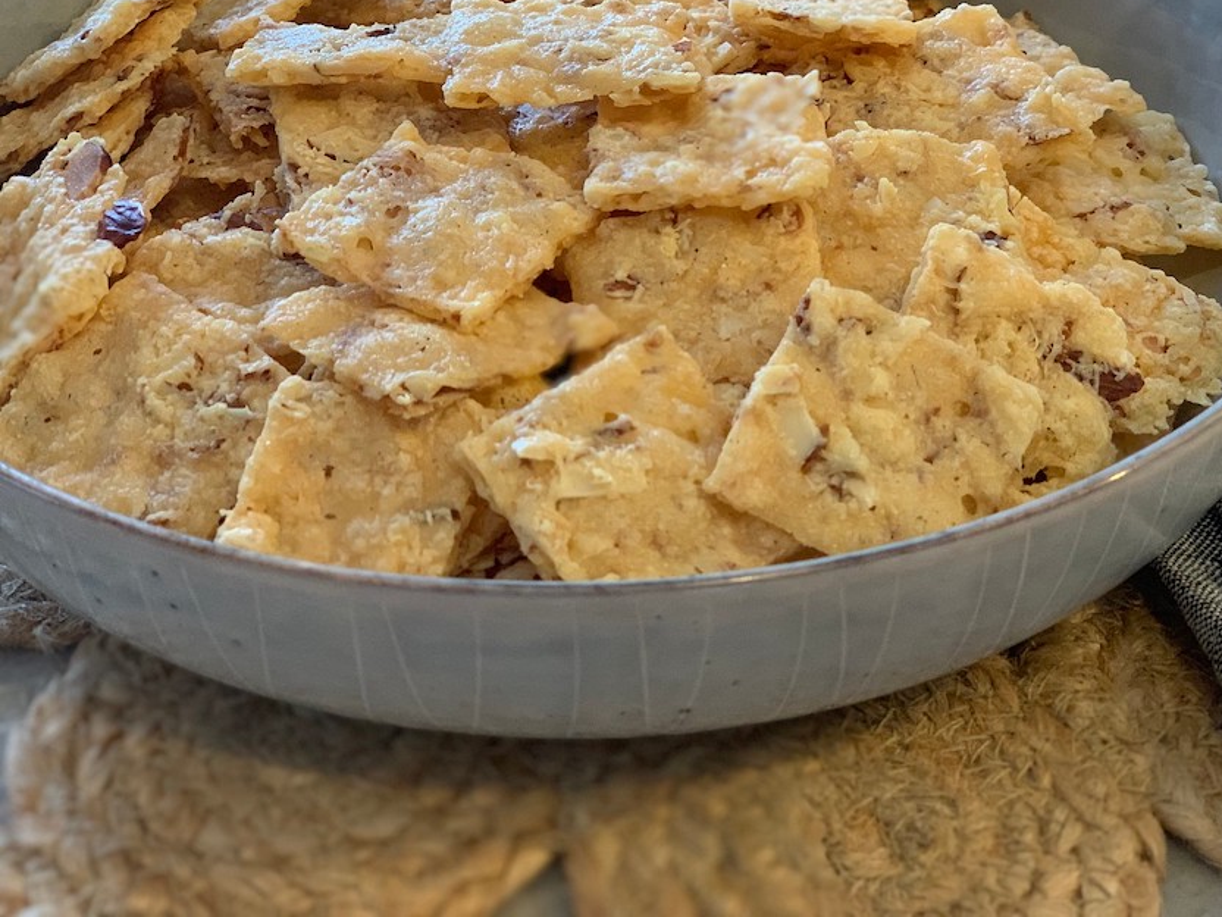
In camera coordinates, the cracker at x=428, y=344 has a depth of 38 cm.
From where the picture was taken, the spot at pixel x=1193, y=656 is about 40 cm away.
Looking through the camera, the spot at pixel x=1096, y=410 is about 39 cm away.
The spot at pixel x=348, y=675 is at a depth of 35 cm.
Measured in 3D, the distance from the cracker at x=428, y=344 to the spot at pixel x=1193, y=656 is 14 cm.
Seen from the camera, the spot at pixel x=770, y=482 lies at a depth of 36 cm.
